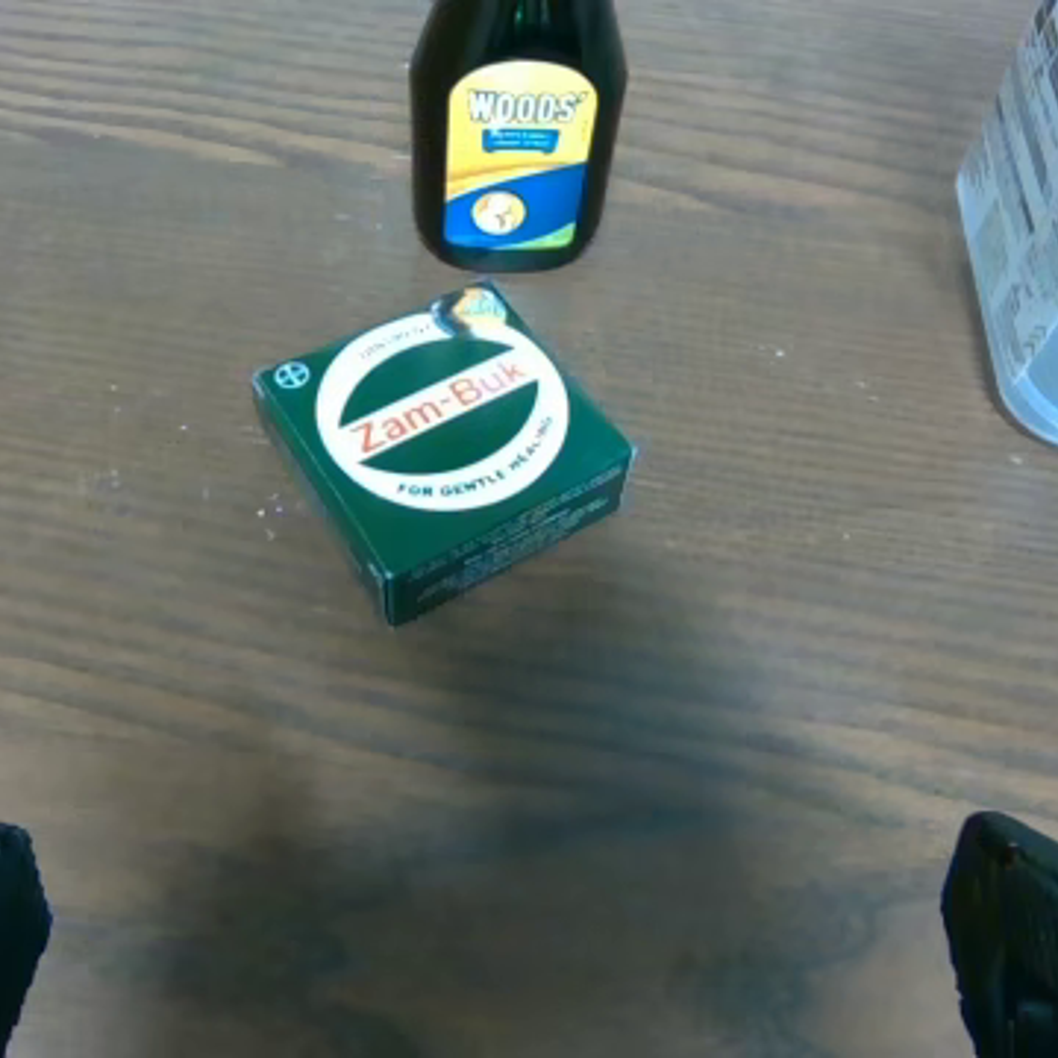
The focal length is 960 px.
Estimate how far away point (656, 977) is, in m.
0.179
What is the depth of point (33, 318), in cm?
25.8
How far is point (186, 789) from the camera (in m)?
0.194
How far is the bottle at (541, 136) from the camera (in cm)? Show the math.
Physical span ≈ 5.0 cm
Opposite edges: (412, 136), (612, 136)
Span in pixels = 612 - 412 = 200 px
Depth = focal length · physical span / span in pixels = 960 · 5.0 / 200 = 24.0 cm
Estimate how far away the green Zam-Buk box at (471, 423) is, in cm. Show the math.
Physical span ≈ 6.4 cm
Opposite edges: (322, 503), (566, 373)
Span in pixels = √((566 - 322)² + (503 - 373)²) = 276 px
Depth = focal length · physical span / span in pixels = 960 · 6.4 / 276 = 22.3 cm
